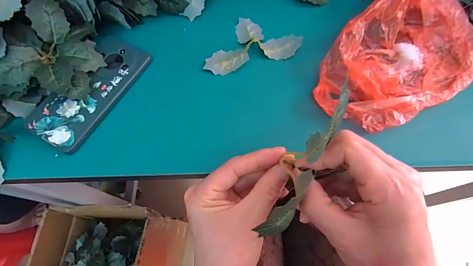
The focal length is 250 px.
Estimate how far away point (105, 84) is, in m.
0.313
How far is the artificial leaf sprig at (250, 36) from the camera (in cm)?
33.6
